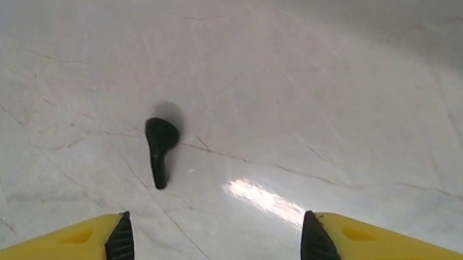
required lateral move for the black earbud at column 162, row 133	left
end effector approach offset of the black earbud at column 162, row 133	81mm
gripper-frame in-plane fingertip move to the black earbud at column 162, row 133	left by 21mm; down by 28mm
